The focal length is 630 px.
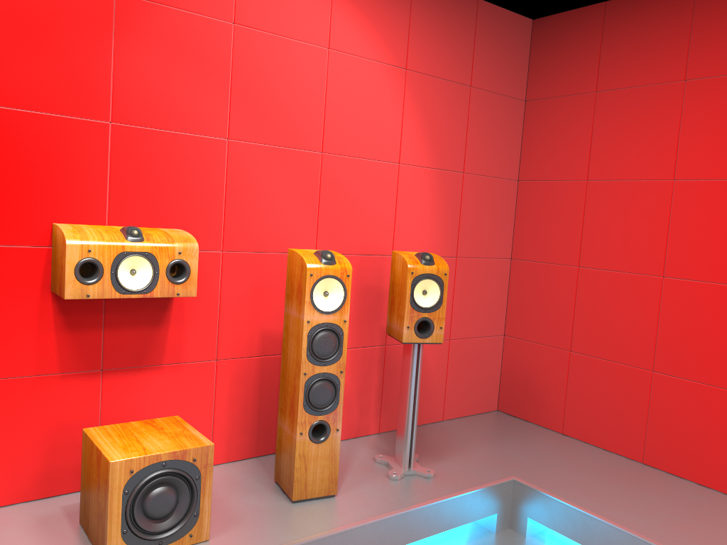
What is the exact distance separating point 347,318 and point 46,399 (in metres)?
1.22

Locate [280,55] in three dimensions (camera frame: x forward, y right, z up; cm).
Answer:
(290, -38, 100)

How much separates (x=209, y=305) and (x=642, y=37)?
264 cm

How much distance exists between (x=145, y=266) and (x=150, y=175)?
1.40 feet

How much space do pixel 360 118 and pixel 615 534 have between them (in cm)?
224

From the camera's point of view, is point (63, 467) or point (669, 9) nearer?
point (63, 467)

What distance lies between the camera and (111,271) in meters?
2.33

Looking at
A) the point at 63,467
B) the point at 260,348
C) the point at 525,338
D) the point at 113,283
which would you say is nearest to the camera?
the point at 113,283

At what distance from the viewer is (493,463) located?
320 cm

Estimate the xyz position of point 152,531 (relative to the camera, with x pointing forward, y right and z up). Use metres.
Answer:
(2.13, -0.71, -0.88)

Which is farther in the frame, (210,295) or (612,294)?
(612,294)

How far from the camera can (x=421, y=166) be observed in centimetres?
350

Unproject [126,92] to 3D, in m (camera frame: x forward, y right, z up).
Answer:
(2.51, -0.94, 0.72)

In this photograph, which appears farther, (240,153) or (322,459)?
(240,153)

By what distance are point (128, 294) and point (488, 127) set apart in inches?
93.3

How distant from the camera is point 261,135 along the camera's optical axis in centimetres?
289

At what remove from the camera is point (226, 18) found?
8.95 ft

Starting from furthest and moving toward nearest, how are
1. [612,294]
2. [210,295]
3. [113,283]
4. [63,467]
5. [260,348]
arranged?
[612,294], [260,348], [210,295], [63,467], [113,283]

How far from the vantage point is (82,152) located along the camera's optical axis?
95.9 inches

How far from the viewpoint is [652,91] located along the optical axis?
3.31m

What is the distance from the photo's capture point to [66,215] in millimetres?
2427

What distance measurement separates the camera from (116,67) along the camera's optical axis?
248 cm

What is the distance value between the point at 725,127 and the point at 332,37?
1.94 metres
